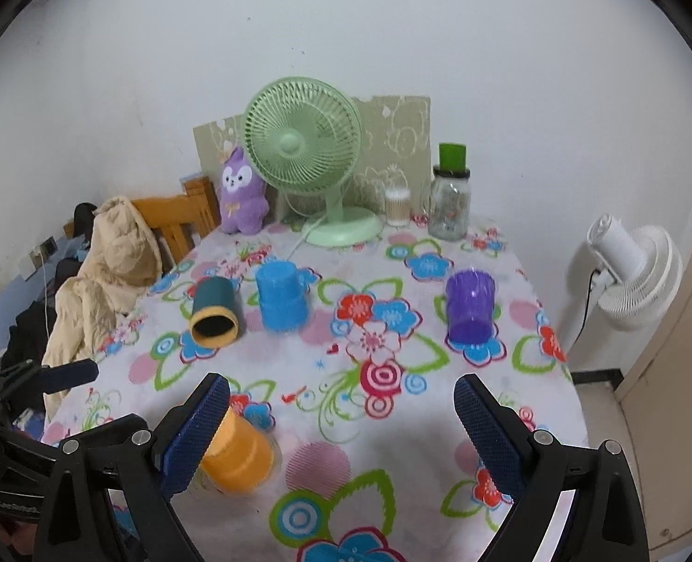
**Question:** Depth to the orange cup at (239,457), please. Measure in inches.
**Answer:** 6.9 in

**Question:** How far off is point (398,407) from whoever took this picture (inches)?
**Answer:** 10.4 in

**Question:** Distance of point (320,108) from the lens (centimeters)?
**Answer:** 37.9 cm

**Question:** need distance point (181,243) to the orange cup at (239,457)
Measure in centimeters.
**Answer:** 80.7 cm

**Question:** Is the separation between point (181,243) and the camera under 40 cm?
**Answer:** Nope

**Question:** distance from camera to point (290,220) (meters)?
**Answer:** 0.701 m

